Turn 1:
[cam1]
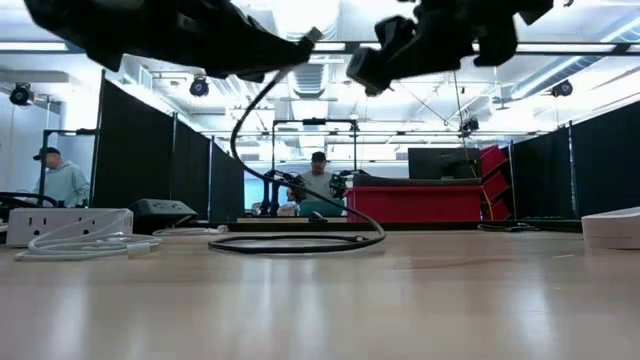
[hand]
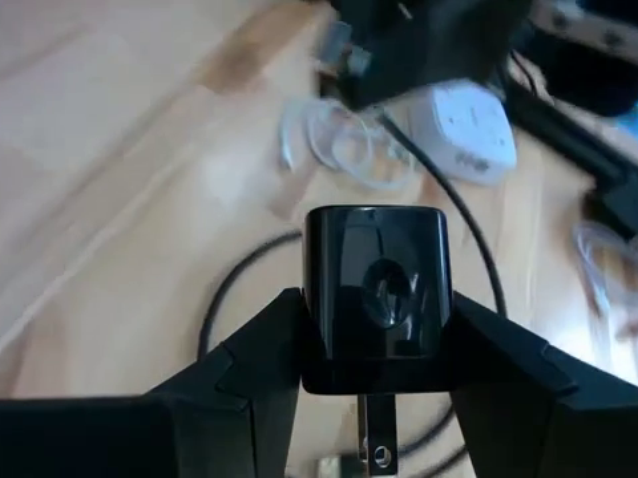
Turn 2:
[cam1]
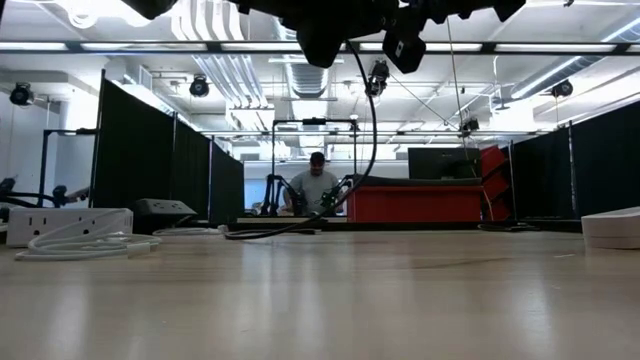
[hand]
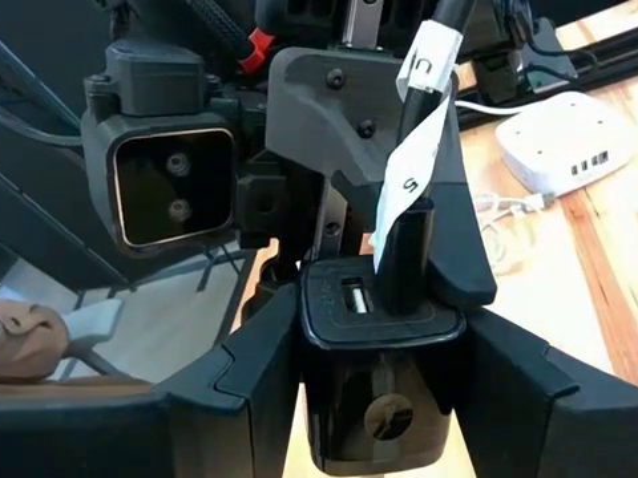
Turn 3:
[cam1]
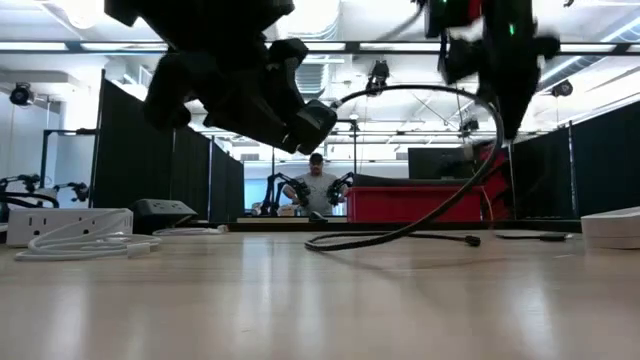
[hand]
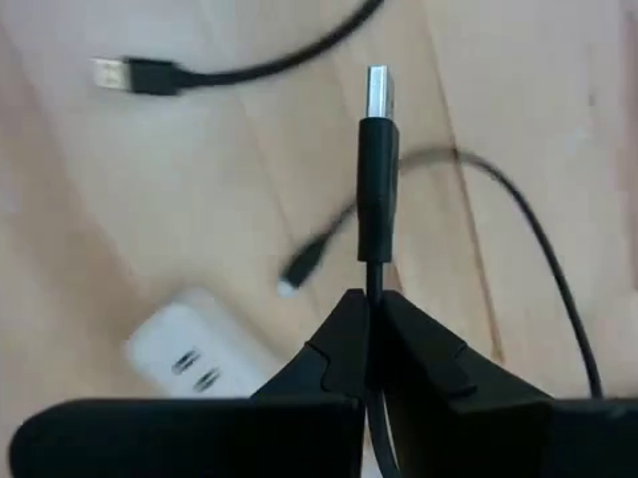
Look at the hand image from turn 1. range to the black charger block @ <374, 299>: 3 in
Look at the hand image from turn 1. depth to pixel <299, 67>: 17 in
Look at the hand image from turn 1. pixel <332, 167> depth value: 15 in
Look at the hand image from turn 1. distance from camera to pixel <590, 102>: 7 in
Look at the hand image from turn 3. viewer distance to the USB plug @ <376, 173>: 4 in
